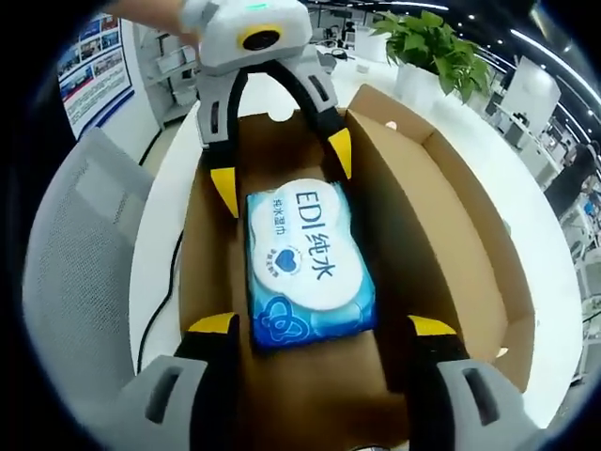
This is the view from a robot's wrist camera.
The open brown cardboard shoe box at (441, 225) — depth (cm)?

13.4 cm.

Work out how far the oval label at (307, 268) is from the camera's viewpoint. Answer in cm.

12.8 cm.

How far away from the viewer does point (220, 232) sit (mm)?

173 mm.

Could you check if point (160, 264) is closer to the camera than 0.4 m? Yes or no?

Yes.

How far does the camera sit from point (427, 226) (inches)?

4.7 in.

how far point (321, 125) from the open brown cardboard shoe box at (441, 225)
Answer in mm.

127 mm.

